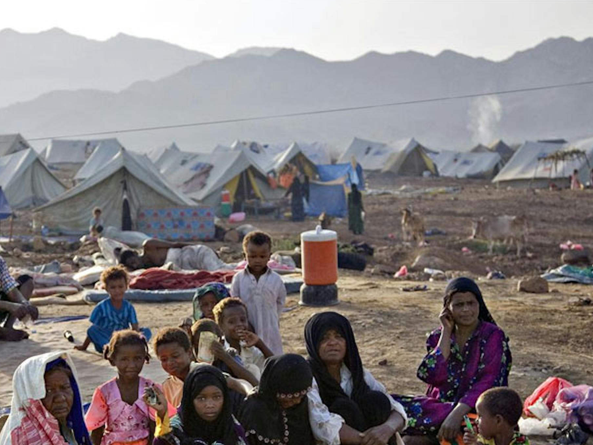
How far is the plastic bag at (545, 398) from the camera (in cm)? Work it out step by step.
Opposite edges: (526, 416), (563, 378)
Real size ≈ 31.0 cm
Size in pixels = √((563 - 526)² + (416 - 378)²) = 53 px
Focal length ≈ 1050 px
Distance = focal length · real size / size in pixels = 1050 · 31.0 / 53 = 614.2 cm
